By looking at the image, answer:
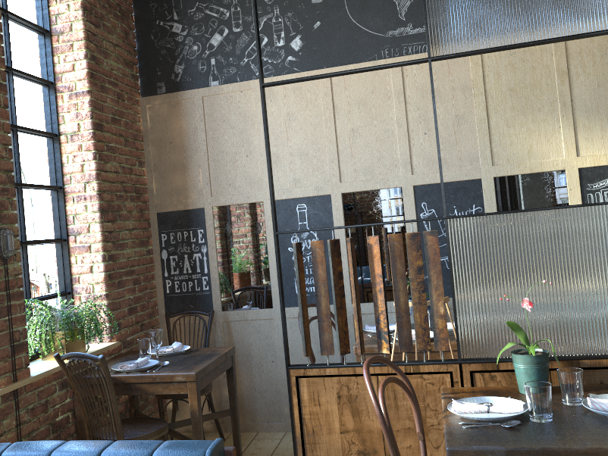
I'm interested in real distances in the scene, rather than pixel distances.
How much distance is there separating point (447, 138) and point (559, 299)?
6.46 ft

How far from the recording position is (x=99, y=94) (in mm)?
4269

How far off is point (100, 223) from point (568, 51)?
10.4ft

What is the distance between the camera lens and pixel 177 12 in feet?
16.0

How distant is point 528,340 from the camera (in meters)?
2.68

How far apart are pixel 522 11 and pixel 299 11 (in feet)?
7.32

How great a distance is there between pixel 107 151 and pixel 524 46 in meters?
2.67

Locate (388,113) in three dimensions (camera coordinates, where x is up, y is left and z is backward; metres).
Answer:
(0.78, -0.57, -4.62)

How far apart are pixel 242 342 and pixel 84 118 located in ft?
6.33

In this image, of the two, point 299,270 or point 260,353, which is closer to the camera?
point 299,270

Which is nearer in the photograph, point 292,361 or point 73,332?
point 73,332

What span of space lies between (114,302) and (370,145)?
79.4 inches

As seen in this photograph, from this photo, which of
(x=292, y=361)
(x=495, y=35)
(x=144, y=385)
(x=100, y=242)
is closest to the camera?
(x=495, y=35)

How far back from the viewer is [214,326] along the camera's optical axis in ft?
15.9

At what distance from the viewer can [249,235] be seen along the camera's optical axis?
4803 mm

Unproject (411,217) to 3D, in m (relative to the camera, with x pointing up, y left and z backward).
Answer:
(0.08, -0.71, -4.60)

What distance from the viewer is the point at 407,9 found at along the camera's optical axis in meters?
4.60

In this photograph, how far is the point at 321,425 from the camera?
295 centimetres

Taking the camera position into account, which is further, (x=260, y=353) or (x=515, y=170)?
(x=260, y=353)

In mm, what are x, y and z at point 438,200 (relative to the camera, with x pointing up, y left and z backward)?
(186, -887, -4571)

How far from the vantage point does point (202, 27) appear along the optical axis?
4853 millimetres

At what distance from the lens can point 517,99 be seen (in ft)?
14.7

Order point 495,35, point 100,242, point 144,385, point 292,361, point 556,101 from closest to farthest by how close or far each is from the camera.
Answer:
point 495,35 → point 144,385 → point 100,242 → point 556,101 → point 292,361
